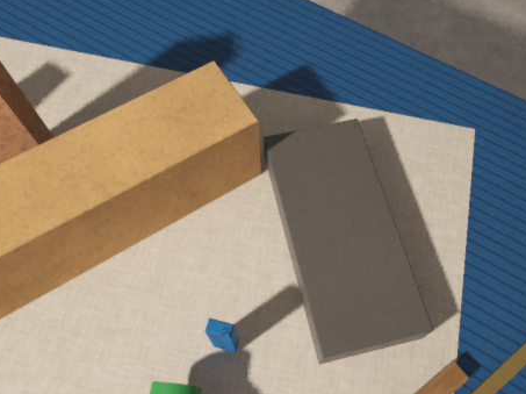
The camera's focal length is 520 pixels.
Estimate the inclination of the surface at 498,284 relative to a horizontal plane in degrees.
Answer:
0
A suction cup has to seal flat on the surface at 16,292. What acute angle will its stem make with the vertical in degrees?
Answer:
90
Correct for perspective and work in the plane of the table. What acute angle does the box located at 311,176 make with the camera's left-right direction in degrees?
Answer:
77
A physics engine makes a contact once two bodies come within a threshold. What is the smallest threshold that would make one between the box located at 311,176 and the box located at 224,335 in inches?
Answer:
1.9
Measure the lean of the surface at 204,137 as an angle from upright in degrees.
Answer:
90
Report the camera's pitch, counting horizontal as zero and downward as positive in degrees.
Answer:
65
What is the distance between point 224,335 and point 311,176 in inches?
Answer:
5.2
